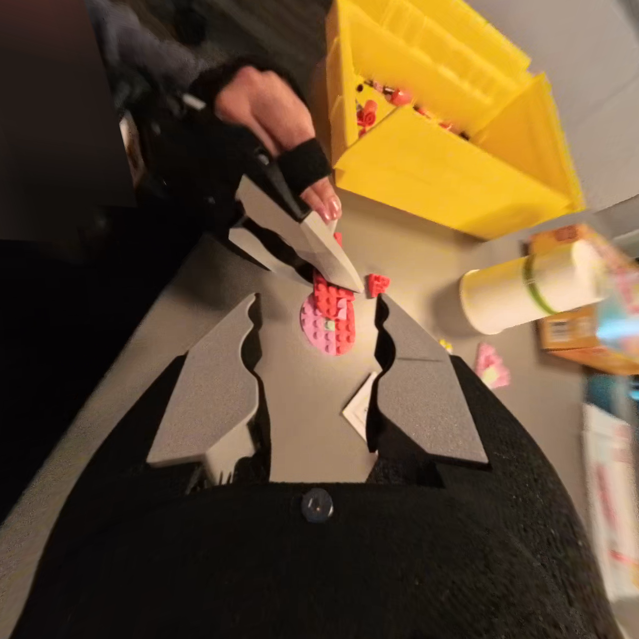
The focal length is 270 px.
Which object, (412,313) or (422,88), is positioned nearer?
(412,313)

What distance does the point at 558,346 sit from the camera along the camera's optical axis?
1.229 ft

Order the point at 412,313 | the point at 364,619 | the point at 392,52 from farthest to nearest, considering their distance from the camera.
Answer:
the point at 392,52
the point at 412,313
the point at 364,619

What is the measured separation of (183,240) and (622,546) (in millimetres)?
669

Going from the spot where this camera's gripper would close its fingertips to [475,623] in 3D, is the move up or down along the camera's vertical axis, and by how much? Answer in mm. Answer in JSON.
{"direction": "down", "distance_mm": 56}

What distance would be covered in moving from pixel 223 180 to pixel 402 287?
20.8 cm

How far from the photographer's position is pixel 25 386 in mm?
182

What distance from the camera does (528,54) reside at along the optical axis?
6.349 ft

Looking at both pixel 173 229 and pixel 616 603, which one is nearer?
pixel 173 229

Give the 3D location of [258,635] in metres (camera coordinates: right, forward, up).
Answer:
(-0.008, 0.037, -0.044)

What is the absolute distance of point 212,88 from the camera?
151 mm

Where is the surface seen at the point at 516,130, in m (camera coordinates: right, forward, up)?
(0.279, 0.380, 0.267)

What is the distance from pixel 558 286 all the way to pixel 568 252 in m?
0.033

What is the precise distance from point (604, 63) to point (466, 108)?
8.981 ft

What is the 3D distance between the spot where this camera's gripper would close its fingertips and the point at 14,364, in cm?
21.4

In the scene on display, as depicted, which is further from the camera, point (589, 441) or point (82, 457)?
point (589, 441)

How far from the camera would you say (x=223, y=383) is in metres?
0.081

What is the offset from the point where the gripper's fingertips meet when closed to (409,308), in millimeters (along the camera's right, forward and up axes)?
(99, 140, -2)

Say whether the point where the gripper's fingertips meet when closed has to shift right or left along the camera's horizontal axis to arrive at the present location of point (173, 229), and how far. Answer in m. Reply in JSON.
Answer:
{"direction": "left", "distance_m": 0.114}

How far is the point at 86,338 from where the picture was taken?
0.613ft

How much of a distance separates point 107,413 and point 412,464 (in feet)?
0.575

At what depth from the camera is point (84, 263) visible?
0.137 m

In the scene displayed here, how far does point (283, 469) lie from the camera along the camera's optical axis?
19.5 centimetres

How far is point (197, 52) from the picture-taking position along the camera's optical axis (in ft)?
3.301

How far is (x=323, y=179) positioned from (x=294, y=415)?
169 millimetres

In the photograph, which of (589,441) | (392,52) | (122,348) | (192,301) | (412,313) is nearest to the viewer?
(122,348)

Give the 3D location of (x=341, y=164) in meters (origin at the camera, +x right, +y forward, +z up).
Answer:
(0.021, 0.249, 0.144)
